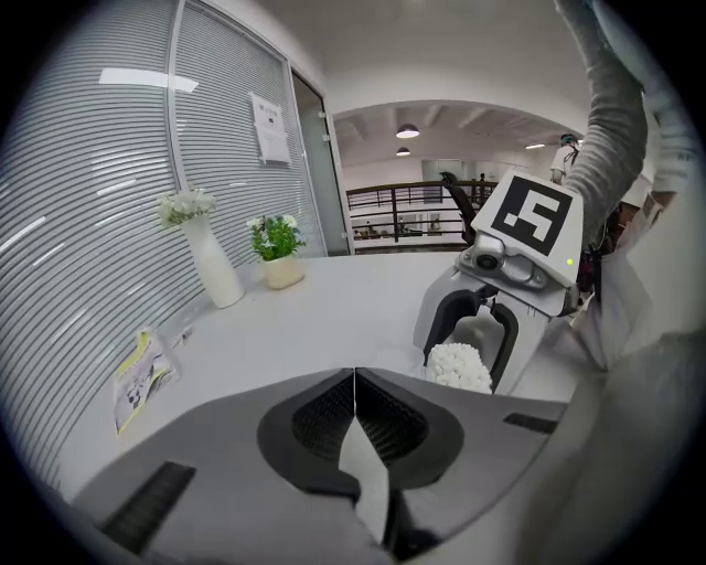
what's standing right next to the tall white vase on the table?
A small potted plant with green leaves is next to the vase.
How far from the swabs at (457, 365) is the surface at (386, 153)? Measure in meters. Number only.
4.811
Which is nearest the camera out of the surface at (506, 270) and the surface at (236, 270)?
surface at (506, 270)
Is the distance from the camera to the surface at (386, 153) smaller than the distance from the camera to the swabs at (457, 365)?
Nope
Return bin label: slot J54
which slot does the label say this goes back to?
It goes back to slot J54.
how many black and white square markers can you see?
There is one black and white square marker.
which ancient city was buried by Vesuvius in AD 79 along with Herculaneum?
Pompeii
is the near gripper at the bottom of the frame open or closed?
Closed at the tips
